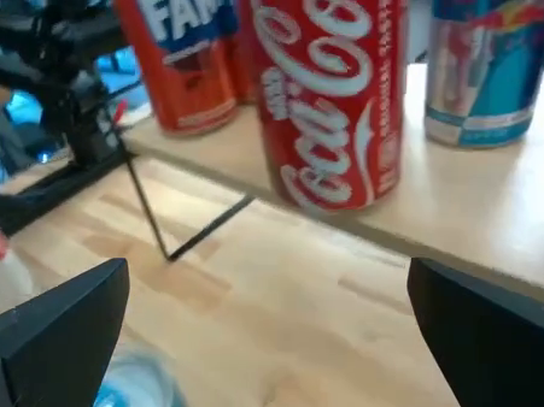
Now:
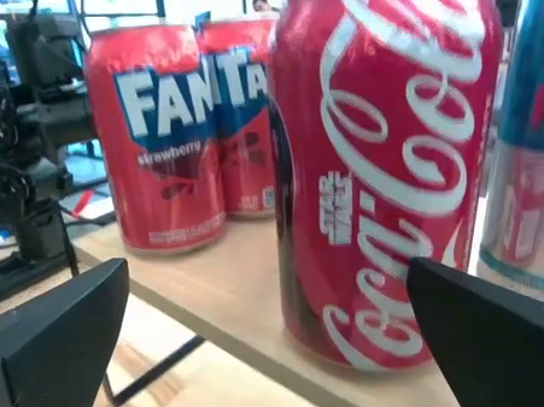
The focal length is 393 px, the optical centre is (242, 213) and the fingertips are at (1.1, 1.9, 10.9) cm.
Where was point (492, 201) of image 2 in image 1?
[430, 66]
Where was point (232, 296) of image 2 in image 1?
[245, 157]
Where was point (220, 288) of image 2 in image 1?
[236, 153]
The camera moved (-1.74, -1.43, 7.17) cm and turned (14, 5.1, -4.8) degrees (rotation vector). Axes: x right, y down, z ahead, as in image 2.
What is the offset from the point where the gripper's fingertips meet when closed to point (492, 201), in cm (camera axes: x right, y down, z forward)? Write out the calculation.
Same point in image 1: (430, 66)
Lens distortion: small
Without the rotation = (430, 66) rotated by (-14, -5.1, 4.8) degrees = (387, 185)
Parallax in x = 387 - 492 = -105 px
Pixels from centre = 387 - 242 = 145 px
Depth = (focal length × move right - pixels from centre × move ahead) / parallax = (393 × (-1.74) - 145 × 7.17) / (-105) = (-683.82 - 1039.65) / (-105) = -1723.47 / (-105) = 16.4 cm
Right of the camera ≈ 10.6 cm
Down from the camera ≈ -0.5 cm
From the fingertips = (right, down, depth) - fingertips = (10.6, -0.5, 16.4) - (1.1, 1.9, 10.9) = (9.5, -2.4, 5.5) cm
Between the fingers? no
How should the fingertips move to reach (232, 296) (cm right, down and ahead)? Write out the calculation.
Same point in image 1: (245, 157)
Lens distortion: small
Without the rotation = (245, 157) rotated by (-14, -5.1, 4.8) degrees = (211, 252)
Parallax in y = 252 - 296 = -44 px
Pixels from centre = 252 - 213 = 39 px
Depth = (focal length × move down - pixels from centre × move ahead) / parallax = (393 × (-1.43) - 39 × 7.17) / (-44) = (-561.99 - 279.63) / (-44) = -841.62 / (-44) = 19.1 cm
Right of the camera = (x - centre x) × depth / focal length = (232 - 242) × 19.1 / 393 = -0.5 cm
Down from the camera = (y - centre y) × depth / focal length = (296 - 213) × 19.1 / 393 = 4.0 cm
From the fingertips = (right, down, depth) - fingertips = (-0.5, 4.0, 19.1) - (1.1, 1.9, 10.9) = (-1.6, 2.1, 8.2) cm
Between the fingers? no
